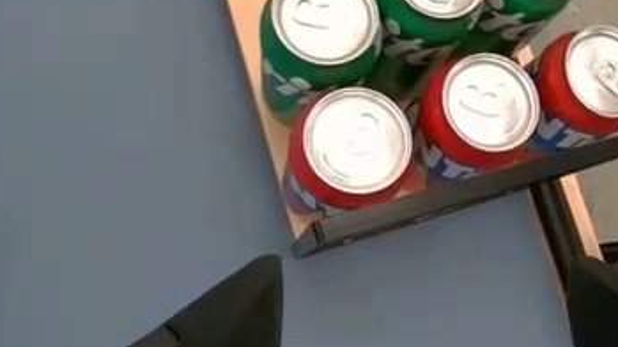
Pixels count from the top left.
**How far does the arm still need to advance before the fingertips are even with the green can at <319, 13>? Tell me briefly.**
21.4 cm from the fingertips.

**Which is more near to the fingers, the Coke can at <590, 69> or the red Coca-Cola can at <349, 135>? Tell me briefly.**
The red Coca-Cola can is nearest.

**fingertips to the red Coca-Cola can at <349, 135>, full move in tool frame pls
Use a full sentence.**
It's 2.6 cm to the left, 2.1 cm down and 18.0 cm forward.

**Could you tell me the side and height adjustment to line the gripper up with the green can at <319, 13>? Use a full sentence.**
Move the gripper 4.2 cm to the left and 3.5 cm up.

